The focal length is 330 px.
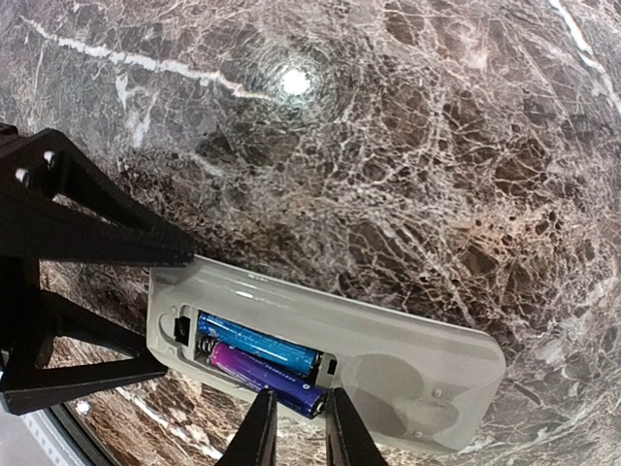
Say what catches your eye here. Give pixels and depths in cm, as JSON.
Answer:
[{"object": "blue battery", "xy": [257, 344], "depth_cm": 10.4}, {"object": "purple-blue battery", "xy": [257, 371], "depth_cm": 10.3}]

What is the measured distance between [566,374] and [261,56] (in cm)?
17.2

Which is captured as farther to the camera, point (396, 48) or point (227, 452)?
point (396, 48)

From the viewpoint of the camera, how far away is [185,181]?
0.426 feet

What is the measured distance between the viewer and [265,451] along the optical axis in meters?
0.061

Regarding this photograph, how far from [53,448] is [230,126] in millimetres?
314

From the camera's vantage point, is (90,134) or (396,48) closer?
(396,48)

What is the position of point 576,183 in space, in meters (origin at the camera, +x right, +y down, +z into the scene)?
(0.096, -0.018, 0.088)

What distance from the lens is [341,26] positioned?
0.348 feet

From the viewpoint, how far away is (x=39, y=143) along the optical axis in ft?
0.298

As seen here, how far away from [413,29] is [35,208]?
13.3 cm

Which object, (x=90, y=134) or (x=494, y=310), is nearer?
(x=494, y=310)

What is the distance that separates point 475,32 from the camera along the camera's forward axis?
0.092 meters

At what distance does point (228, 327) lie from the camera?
107 mm

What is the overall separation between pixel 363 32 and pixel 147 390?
0.193 meters

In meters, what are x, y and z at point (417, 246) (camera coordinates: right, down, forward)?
(0.039, 0.004, 0.107)

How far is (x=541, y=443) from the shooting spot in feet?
0.315

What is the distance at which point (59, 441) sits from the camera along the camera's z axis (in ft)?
0.627
